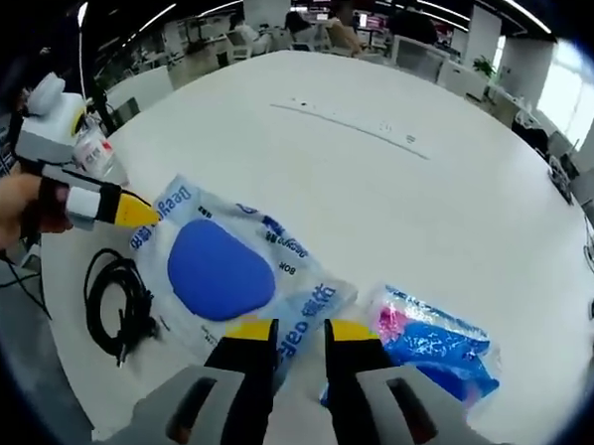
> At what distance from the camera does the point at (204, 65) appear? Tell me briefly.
It's about 3.523 m away.
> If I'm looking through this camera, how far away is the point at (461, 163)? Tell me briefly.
Somewhere near 0.255 m.
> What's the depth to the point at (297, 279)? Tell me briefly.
It's roughly 0.155 m from the lens.
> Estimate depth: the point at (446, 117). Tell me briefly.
Somewhere near 0.354 m.
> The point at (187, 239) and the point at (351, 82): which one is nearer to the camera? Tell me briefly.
The point at (187, 239).
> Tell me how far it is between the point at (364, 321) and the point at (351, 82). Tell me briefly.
I get 0.523 m.
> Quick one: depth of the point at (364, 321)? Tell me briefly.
0.143 m, roughly.
